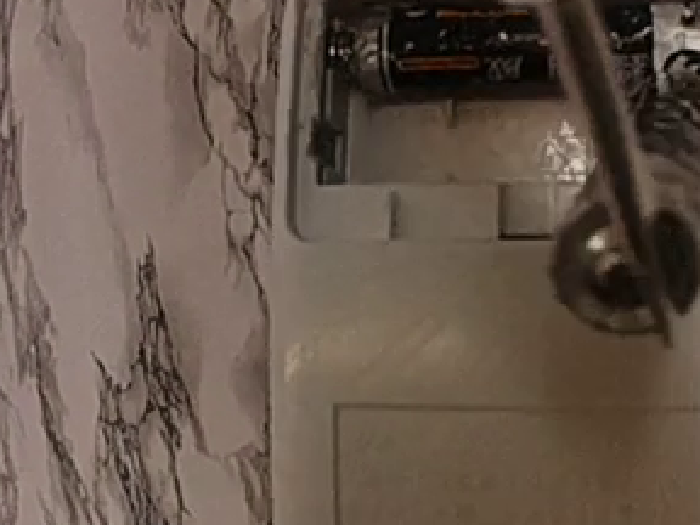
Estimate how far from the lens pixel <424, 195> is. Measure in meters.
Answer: 0.082 m.
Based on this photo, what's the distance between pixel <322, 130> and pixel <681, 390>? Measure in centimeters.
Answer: 4.6 cm.
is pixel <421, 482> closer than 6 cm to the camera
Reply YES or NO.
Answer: NO.
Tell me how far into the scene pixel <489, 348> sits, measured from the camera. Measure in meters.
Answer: 0.077 m.
